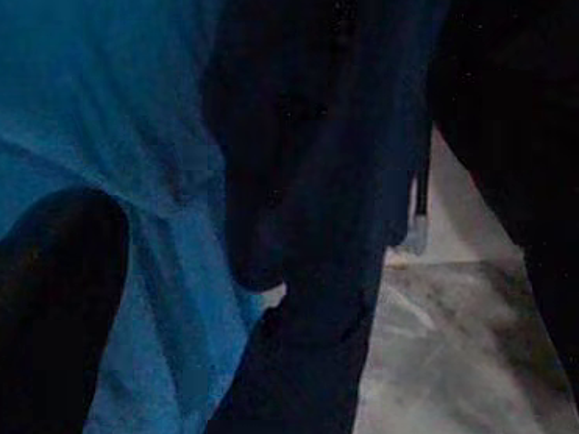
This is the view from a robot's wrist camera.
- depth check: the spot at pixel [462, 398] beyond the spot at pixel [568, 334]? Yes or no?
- Yes
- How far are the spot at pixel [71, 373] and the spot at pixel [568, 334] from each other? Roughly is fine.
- 66 millimeters
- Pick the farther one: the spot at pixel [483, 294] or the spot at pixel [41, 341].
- The spot at pixel [483, 294]
